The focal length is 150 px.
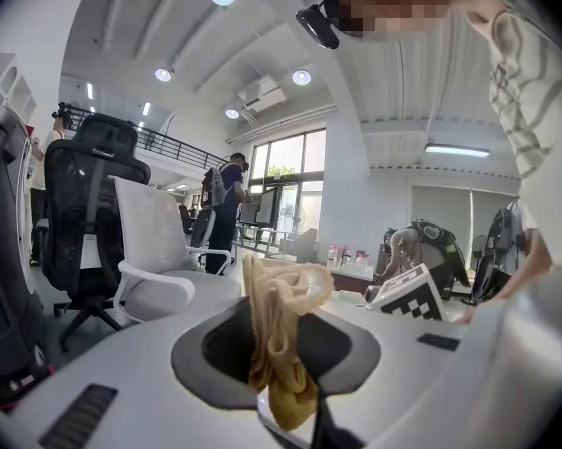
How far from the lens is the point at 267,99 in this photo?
4139mm

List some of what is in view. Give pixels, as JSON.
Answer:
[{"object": "crumpled yellow cloth", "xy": [281, 348]}]

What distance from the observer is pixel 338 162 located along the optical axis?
4.030 m

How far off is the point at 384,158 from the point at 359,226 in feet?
5.662

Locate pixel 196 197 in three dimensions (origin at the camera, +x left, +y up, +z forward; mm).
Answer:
(3447, 1097, 5627)

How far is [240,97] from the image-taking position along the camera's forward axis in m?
4.091

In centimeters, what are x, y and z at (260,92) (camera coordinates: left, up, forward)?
(53.2, 399.9, 368.9)

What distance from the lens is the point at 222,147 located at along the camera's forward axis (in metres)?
5.695

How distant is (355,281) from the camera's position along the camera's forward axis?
1.198 m

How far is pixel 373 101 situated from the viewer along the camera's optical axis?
1559mm

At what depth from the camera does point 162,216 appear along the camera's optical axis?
0.652 m

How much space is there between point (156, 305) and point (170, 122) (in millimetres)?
6206

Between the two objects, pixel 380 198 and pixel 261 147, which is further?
pixel 261 147

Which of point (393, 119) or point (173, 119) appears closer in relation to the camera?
point (393, 119)

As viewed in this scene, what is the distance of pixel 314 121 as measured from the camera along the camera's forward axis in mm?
4343

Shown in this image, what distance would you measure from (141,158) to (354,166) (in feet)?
20.489

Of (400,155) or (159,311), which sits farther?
(400,155)

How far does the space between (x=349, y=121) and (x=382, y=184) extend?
2368mm
